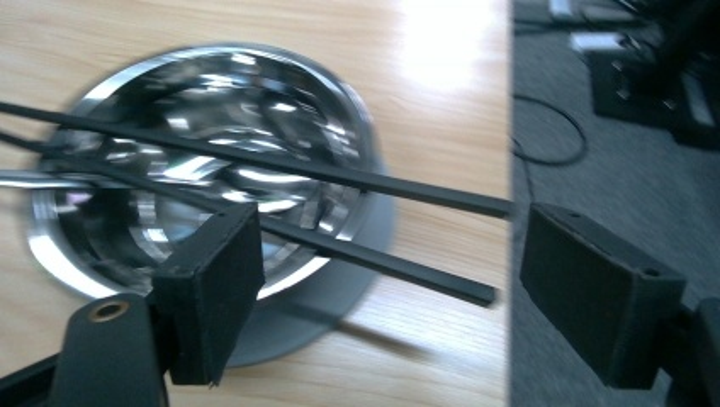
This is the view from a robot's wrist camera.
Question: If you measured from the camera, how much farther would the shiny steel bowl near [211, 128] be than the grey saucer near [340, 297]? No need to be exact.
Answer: 26 millimetres

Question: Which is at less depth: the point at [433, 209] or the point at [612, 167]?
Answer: The point at [433, 209]

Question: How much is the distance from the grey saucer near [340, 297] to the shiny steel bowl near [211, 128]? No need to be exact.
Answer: 111 millimetres

